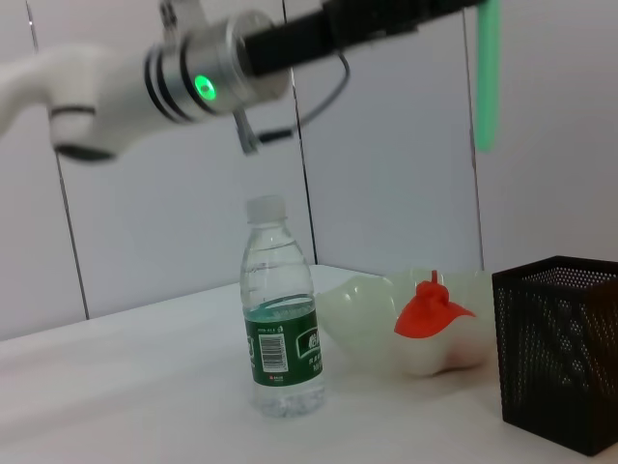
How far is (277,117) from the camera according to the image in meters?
1.02

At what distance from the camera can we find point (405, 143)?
0.82 m

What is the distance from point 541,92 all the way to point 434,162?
183 millimetres

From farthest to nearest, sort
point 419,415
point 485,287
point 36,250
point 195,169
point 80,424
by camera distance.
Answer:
1. point 195,169
2. point 36,250
3. point 485,287
4. point 80,424
5. point 419,415

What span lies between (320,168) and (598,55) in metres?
0.52

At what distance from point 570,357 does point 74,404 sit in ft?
1.43

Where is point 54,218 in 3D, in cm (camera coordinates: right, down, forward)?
(-37.5, -2.1, 84.8)

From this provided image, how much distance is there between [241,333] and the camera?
713 millimetres

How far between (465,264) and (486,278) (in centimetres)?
13.6

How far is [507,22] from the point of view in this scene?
2.113 feet

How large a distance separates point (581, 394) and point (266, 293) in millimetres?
230

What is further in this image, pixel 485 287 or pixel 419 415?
pixel 485 287

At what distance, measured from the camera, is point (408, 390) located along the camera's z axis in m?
0.50

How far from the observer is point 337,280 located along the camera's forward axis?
0.93m

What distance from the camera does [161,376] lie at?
1.972ft

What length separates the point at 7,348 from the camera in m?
0.77

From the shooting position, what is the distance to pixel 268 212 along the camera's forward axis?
1.505 feet

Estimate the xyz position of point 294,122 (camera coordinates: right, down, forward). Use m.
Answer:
(-0.038, -0.197, 1.039)

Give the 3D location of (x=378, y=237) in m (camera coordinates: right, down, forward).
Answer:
(0.098, 0.006, 0.912)

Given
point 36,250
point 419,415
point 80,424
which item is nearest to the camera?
point 419,415

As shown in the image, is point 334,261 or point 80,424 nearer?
point 80,424

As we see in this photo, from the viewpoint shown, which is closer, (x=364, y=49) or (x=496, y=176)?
(x=496, y=176)

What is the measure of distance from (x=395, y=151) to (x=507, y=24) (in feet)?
0.80
